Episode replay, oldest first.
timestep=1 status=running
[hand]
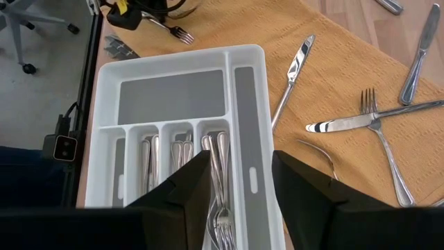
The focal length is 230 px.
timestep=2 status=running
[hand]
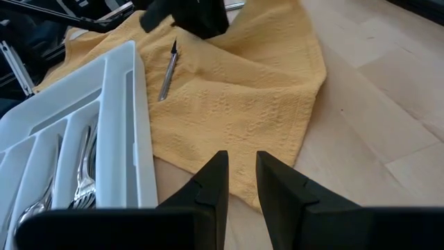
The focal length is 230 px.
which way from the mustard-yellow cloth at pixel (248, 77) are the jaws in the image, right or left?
left
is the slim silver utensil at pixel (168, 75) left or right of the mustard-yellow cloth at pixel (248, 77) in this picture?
left
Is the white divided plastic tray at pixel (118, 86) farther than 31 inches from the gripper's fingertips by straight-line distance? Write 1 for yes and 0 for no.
0
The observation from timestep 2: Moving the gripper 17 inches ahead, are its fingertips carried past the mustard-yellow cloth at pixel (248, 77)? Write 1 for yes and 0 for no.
1
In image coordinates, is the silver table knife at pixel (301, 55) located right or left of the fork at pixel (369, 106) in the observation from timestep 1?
left
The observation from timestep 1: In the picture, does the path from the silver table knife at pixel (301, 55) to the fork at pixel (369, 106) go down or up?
down
